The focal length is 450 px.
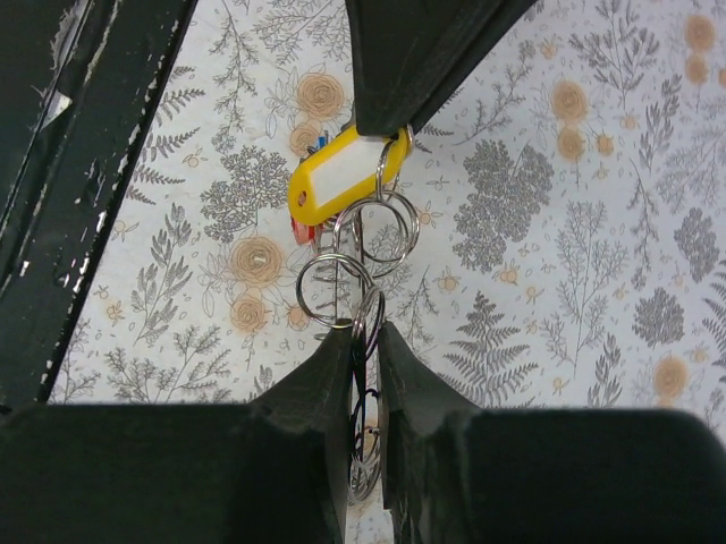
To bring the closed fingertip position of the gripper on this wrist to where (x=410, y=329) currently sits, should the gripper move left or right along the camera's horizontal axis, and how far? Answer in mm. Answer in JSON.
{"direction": "right", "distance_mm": 37}

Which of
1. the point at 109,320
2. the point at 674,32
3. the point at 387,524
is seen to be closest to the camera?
the point at 109,320

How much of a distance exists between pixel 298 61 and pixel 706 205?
1.406 feet

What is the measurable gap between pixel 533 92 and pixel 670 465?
445 millimetres

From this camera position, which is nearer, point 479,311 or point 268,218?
point 268,218

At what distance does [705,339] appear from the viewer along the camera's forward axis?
0.448 m

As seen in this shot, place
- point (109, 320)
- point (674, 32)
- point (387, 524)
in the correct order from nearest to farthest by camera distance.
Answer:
point (109, 320), point (387, 524), point (674, 32)

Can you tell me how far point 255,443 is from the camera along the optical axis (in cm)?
4.2

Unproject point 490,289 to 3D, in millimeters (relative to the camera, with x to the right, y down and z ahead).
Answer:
(110, 11, 396)

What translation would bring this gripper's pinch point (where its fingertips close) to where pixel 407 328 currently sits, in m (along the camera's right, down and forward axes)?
(0.035, 0.025, 0.228)

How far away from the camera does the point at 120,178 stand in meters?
0.332

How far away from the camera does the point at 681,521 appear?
0.029 m

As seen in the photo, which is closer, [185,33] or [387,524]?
[185,33]

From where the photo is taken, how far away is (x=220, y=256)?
1.136 feet

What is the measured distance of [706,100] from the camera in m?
0.458

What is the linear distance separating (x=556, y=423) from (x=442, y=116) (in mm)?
393

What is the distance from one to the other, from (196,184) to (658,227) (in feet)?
1.427

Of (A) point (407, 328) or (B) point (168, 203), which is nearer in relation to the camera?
(B) point (168, 203)

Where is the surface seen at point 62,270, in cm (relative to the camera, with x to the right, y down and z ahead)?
(-22.2, -0.5, 32.1)

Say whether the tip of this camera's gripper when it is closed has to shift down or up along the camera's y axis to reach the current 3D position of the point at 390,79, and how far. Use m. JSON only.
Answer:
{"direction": "up", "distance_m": 0.071}

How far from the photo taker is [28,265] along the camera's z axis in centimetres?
31.6

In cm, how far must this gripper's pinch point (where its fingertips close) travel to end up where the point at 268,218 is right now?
23.0

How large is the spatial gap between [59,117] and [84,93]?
0.083 ft

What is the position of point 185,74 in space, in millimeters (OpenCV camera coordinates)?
(-142, -159, 345)

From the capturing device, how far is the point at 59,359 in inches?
12.56

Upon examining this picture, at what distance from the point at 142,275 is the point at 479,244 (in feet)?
0.911

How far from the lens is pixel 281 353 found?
1.162ft
